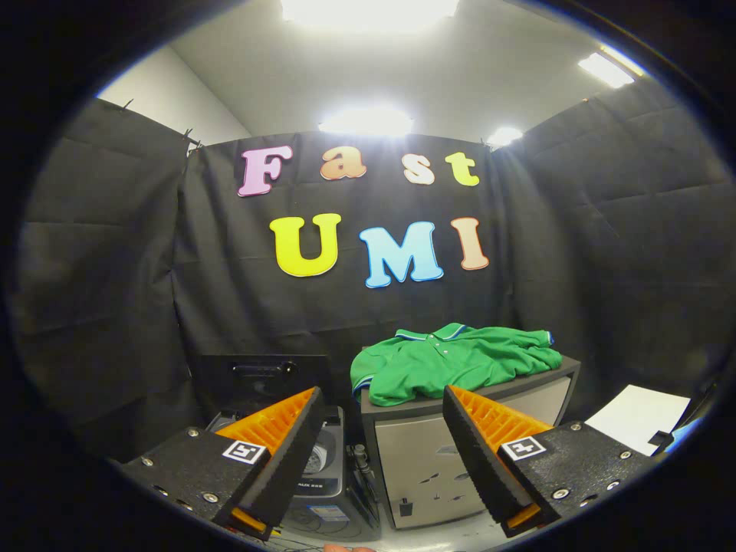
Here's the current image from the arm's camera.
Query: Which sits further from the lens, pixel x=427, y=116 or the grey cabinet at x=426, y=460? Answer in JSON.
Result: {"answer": "pixel x=427, y=116"}
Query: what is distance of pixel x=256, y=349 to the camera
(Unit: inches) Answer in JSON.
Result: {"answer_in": 38.6}
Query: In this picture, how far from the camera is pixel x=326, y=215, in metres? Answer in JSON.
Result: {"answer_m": 1.159}
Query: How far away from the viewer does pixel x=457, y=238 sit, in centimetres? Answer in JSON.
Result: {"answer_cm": 118.5}
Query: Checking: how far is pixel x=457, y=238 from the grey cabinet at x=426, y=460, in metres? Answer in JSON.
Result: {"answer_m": 1.105}
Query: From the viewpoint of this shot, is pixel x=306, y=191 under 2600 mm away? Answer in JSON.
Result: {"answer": true}
